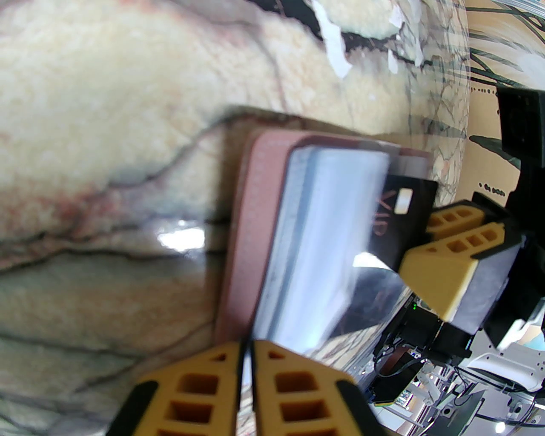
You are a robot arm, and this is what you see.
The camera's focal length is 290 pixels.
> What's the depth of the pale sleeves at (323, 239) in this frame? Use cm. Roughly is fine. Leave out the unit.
9
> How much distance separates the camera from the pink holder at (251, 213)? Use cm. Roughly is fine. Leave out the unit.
7
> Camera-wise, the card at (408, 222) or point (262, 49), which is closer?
point (262, 49)
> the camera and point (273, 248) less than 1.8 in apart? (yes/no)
No
